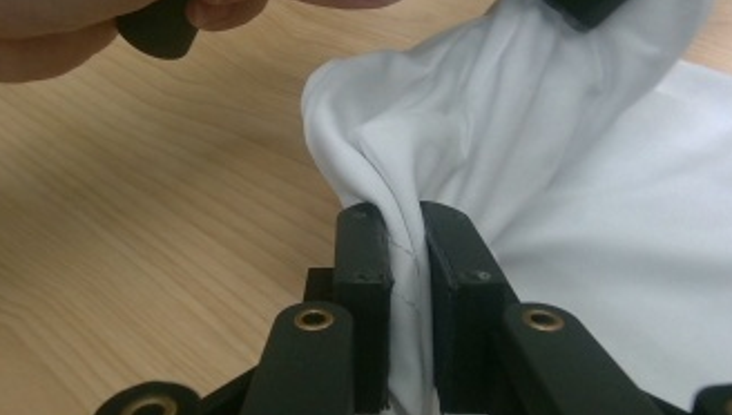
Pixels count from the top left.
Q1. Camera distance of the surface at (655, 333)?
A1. 13.1 centimetres

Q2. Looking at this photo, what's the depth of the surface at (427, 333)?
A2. 8.7 centimetres

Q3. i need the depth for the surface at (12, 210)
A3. 18.8 centimetres

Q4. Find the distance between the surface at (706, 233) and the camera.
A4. 15.1 centimetres

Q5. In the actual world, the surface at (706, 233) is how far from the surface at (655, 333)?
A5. 4.3 centimetres

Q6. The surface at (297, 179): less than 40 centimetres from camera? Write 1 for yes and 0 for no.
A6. 1

